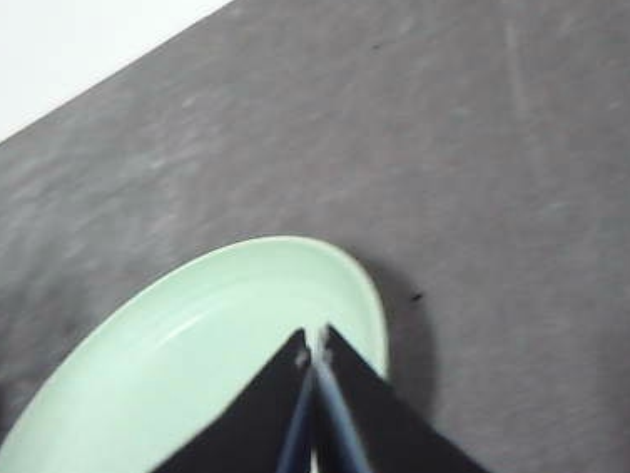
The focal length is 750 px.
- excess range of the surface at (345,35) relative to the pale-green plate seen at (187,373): 192 mm
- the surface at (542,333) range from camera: 266 mm
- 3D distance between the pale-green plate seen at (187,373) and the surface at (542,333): 167 mm
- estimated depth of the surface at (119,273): 476 mm
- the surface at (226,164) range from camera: 504 mm
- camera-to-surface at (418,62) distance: 455 mm
